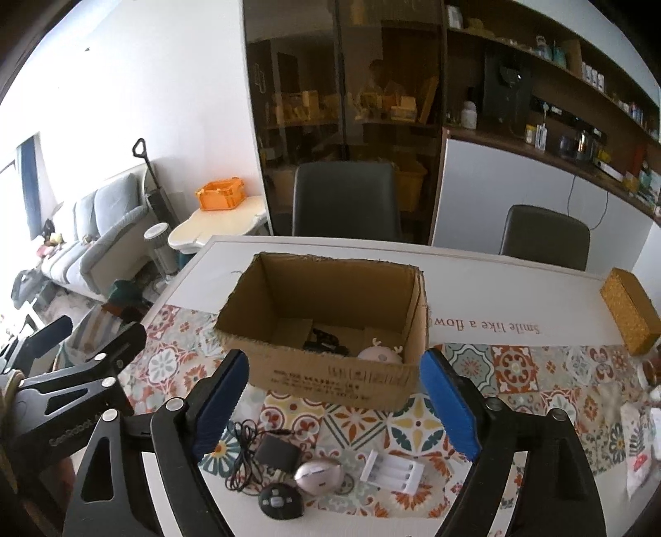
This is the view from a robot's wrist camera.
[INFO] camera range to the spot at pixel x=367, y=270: 13.5 inches
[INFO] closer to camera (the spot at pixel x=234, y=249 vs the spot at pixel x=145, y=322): the spot at pixel x=145, y=322
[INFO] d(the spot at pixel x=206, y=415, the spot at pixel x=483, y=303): 20.9 inches
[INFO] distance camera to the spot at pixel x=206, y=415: 2.8 inches
